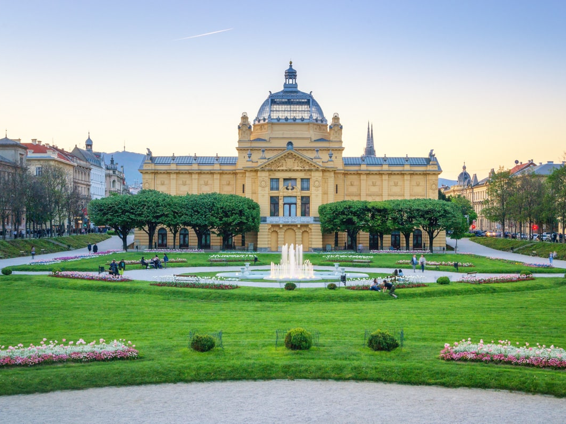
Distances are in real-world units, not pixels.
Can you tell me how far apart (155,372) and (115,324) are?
8840 mm

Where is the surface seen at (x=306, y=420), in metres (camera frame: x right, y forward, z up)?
(0.63, 15.99, -5.52)

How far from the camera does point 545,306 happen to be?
3335cm

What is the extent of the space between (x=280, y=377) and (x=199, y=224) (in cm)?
6069

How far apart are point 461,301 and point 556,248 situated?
49.3 meters

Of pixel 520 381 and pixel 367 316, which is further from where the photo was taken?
pixel 367 316

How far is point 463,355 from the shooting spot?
21.2m

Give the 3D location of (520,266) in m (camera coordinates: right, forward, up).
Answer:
(21.93, 55.60, -5.07)

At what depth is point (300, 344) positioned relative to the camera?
22044mm

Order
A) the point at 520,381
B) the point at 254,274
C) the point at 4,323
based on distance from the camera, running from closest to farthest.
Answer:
1. the point at 520,381
2. the point at 4,323
3. the point at 254,274

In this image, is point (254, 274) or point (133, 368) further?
point (254, 274)

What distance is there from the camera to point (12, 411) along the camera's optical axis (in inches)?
657

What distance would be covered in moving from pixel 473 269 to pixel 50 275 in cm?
3564

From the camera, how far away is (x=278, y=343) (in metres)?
23.4

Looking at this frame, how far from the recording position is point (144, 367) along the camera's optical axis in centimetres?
2010

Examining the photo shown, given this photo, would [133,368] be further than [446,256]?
No

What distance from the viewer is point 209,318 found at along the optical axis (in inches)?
1163

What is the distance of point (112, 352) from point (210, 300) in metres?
14.9

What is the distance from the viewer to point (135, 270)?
54115 mm

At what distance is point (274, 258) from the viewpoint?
224 feet

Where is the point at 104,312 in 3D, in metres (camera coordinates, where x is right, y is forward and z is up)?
(-9.18, 31.13, -5.18)

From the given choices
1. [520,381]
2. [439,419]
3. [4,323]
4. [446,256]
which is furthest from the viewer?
[446,256]

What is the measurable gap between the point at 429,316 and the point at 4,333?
19552 mm
